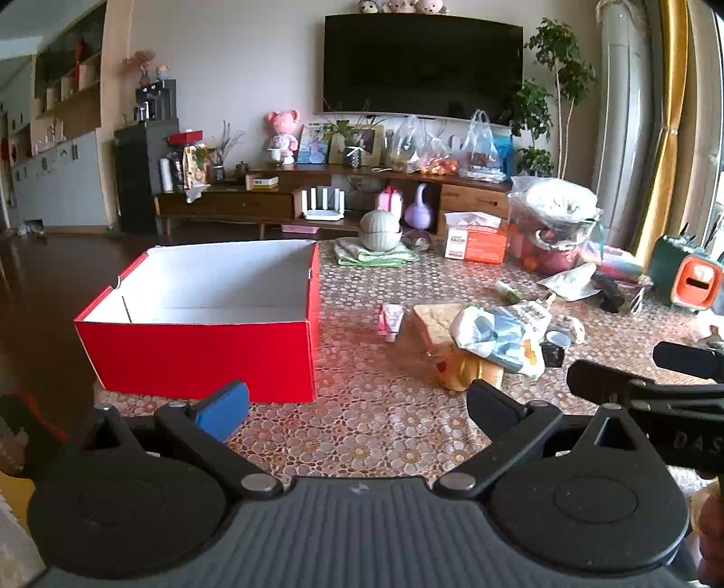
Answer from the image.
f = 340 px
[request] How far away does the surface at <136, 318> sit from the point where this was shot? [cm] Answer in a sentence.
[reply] Seen from the camera, the surface at <136, 318> lies at a depth of 43 centimeters.
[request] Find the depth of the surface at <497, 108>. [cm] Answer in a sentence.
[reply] The estimated depth of the surface at <497, 108> from the camera is 162 centimeters.
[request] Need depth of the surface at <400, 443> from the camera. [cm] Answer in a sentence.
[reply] In camera coordinates, the surface at <400, 443> has a depth of 32 centimeters.
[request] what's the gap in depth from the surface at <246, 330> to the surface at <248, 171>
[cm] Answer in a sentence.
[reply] The additional distance from the camera to the surface at <248, 171>, beyond the surface at <246, 330>, is 164 centimeters.
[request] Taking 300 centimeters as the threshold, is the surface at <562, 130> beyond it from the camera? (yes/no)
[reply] no
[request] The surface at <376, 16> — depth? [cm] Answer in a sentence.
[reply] By my estimate, the surface at <376, 16> is 151 centimeters from the camera.
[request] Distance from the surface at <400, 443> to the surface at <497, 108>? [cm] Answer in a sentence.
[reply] In the real scene, the surface at <497, 108> and the surface at <400, 443> are separated by 197 centimeters, point to point.
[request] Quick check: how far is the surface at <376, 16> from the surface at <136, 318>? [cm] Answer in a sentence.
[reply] The segment joining the surface at <376, 16> and the surface at <136, 318> has a length of 210 centimeters.
